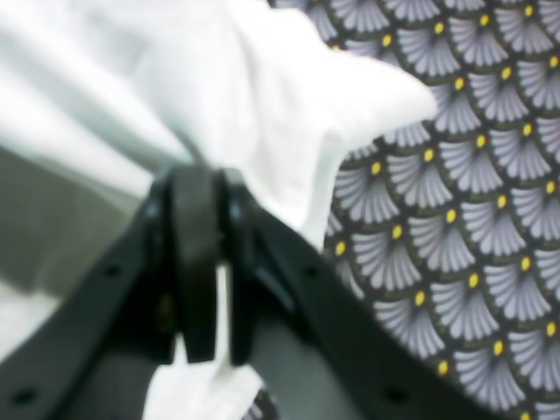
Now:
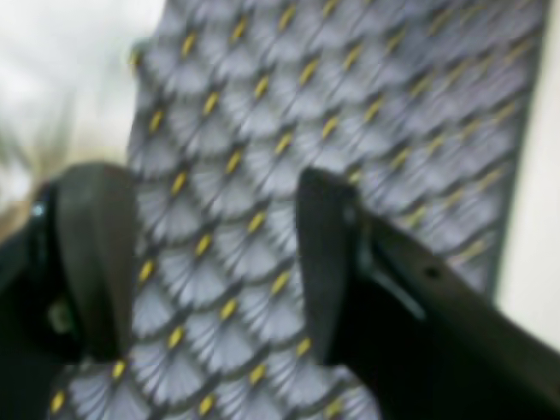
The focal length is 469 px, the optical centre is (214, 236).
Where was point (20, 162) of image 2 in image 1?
hidden
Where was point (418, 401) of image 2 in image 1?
on the gripper
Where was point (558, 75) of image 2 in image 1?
out of view
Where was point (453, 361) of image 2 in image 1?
on the gripper
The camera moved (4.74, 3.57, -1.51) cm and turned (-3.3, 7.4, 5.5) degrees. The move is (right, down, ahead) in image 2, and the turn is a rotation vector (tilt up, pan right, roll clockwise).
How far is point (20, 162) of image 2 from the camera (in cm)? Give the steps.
Same point in image 1: hidden, so can't triangulate
Estimated depth ≈ 18.9 cm
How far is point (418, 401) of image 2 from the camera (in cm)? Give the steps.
Same point in image 1: it moves with the camera, so can't triangulate
Estimated depth ≈ 7.5 cm
